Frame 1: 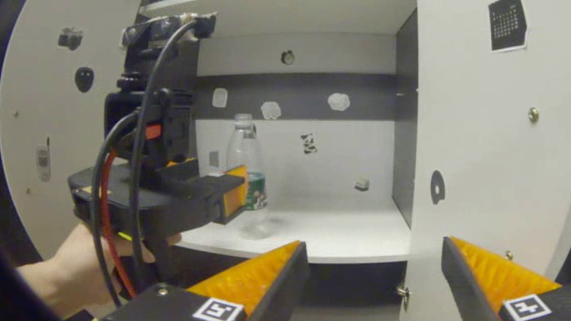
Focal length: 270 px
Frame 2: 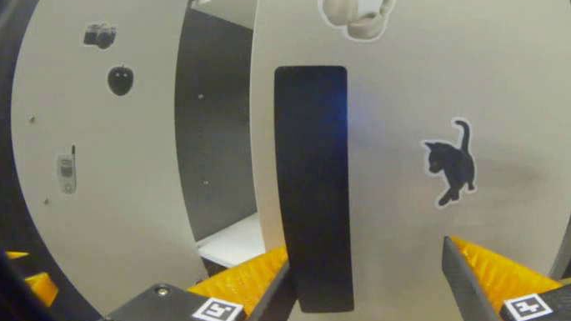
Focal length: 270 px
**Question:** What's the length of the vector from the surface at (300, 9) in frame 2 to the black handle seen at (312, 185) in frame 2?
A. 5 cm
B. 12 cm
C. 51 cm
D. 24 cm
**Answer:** B

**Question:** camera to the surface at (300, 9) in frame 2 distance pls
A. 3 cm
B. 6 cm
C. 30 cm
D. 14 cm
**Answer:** D

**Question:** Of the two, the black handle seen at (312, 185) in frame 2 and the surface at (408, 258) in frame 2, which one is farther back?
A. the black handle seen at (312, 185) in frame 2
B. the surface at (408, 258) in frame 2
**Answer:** B

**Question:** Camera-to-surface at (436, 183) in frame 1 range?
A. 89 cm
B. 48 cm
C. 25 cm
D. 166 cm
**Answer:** C

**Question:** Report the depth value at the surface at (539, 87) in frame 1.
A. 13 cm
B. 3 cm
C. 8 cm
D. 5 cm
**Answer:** C

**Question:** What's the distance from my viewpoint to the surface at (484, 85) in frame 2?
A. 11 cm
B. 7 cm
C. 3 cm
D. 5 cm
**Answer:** A

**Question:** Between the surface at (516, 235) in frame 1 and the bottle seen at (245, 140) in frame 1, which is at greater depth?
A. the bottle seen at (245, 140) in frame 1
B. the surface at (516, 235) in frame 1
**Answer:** A

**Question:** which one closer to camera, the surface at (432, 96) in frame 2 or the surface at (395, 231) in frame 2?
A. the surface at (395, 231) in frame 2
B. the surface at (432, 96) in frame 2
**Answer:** B

